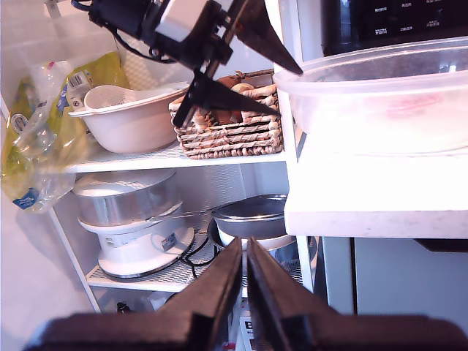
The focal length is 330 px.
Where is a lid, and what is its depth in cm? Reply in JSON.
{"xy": [99, 184], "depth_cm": 80.9}
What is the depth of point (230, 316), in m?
0.10
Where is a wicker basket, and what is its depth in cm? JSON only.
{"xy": [257, 135], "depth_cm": 58.1}
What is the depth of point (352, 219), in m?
0.20
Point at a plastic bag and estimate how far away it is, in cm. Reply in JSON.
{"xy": [46, 140], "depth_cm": 75.2}
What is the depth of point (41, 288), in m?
0.84
